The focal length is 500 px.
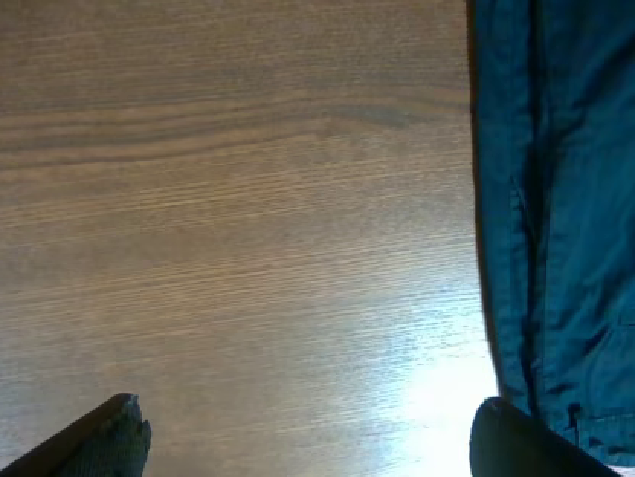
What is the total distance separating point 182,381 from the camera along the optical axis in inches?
11.88

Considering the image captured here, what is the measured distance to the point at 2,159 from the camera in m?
0.27

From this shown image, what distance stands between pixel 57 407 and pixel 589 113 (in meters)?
0.36

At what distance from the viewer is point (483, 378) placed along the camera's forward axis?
0.33m

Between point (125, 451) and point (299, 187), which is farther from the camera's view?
point (299, 187)

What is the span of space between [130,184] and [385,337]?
0.18 m

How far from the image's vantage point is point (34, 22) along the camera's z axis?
0.843 ft

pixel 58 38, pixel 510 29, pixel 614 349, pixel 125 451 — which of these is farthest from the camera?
pixel 614 349

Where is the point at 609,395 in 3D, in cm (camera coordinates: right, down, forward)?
(19.3, 10.3, 32.8)

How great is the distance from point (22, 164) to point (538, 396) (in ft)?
1.11

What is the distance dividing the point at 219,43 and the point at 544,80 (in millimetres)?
185

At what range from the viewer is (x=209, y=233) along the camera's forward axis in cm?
28.8

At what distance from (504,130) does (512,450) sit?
9.80 inches

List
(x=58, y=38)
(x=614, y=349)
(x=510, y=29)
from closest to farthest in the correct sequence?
(x=58, y=38), (x=510, y=29), (x=614, y=349)

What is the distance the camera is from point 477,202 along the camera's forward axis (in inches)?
12.10

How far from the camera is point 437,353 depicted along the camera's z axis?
32.2cm

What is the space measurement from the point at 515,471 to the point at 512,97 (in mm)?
257

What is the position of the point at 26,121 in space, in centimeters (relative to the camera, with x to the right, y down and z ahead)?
(-15.8, -6.3, 26.4)

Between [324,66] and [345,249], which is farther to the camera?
[345,249]

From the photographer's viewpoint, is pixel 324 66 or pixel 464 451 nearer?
pixel 324 66

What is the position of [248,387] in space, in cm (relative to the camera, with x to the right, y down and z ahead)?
(-4.3, 9.3, 30.8)

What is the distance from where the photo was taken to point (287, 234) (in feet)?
0.97

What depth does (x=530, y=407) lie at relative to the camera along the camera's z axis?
323 millimetres
